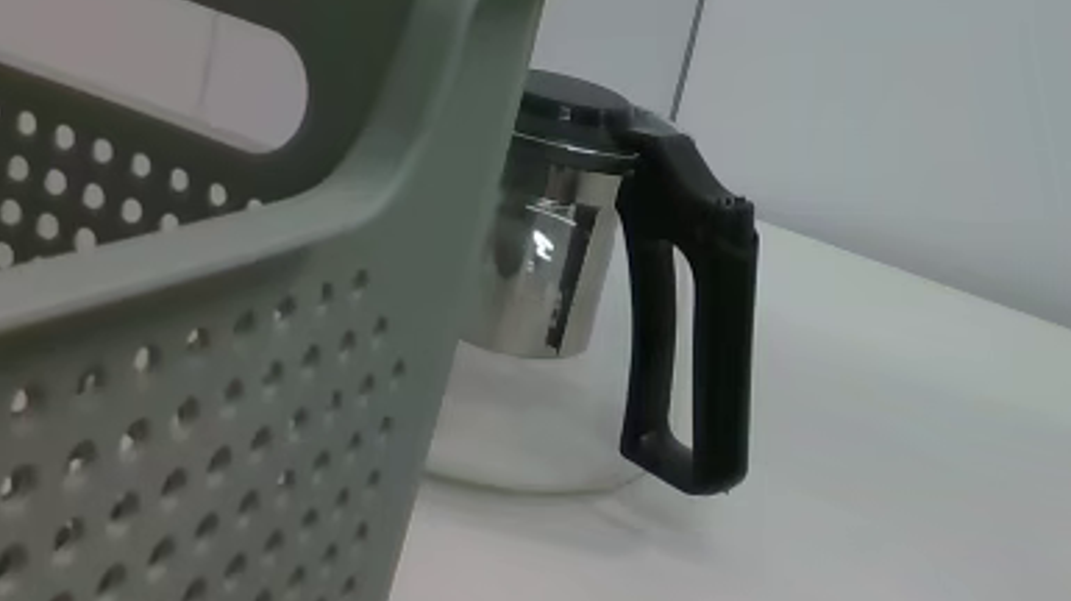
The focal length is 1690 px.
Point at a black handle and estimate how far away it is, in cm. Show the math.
Position in the image: (674, 201)
Endpoints: (687, 137), (687, 491)
Apparent size = 491 - 137 = 354 px
Real size ≈ 10.7 cm
Depth = focal length × real size / apparent size = 1690 × 10.7 / 354 = 51.1 cm
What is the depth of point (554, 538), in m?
0.503
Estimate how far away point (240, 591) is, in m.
0.253
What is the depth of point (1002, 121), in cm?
88.4
